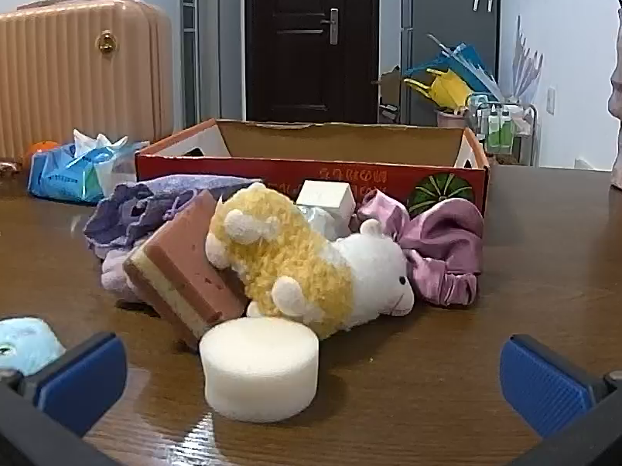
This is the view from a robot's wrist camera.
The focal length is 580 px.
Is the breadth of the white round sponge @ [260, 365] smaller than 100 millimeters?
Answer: Yes
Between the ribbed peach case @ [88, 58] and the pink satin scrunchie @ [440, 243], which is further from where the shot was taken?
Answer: The ribbed peach case
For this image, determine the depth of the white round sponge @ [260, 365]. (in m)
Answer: 0.26 meters
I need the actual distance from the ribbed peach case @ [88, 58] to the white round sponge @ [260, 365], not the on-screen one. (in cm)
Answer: 60 centimeters
